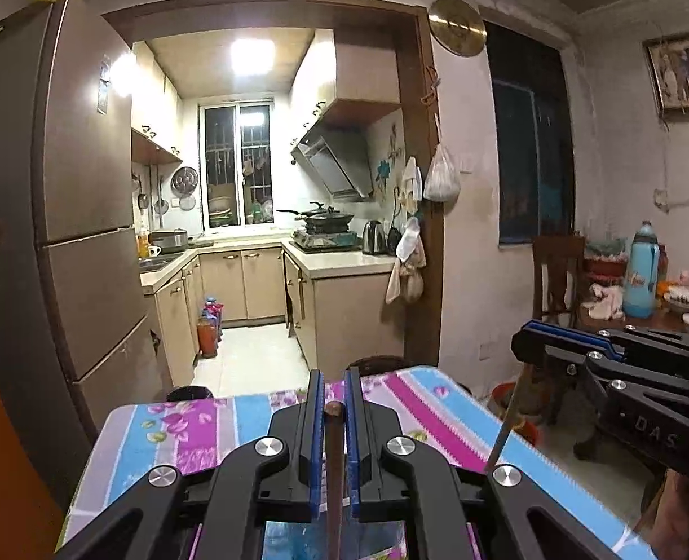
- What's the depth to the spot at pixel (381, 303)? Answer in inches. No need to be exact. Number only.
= 72
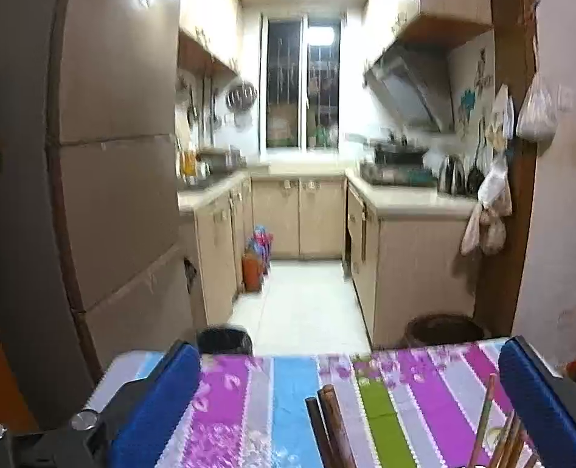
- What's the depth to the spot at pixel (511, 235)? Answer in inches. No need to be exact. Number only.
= 52
